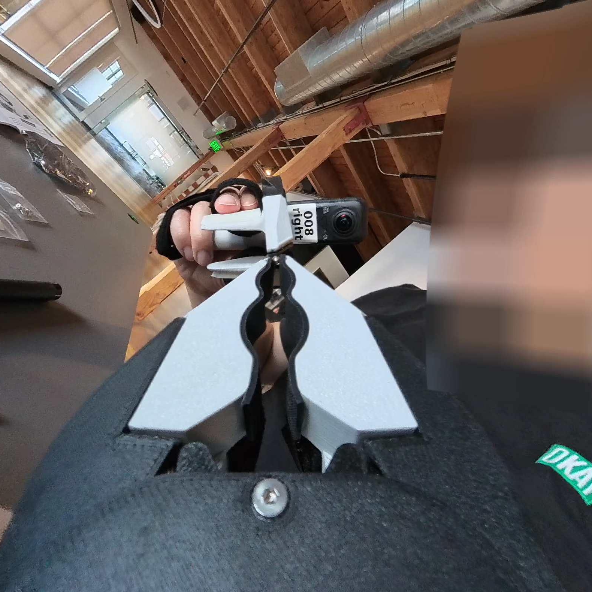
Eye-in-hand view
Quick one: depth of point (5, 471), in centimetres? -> Somewhere near 14.4cm.
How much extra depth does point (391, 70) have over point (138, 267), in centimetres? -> I'd say 201.0cm.
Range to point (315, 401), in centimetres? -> 7.1cm from the camera.
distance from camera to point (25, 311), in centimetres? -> 22.6cm from the camera.
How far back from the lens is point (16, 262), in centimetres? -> Somewhere near 25.6cm.
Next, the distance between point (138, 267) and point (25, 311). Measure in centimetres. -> Estimated: 31.2cm.
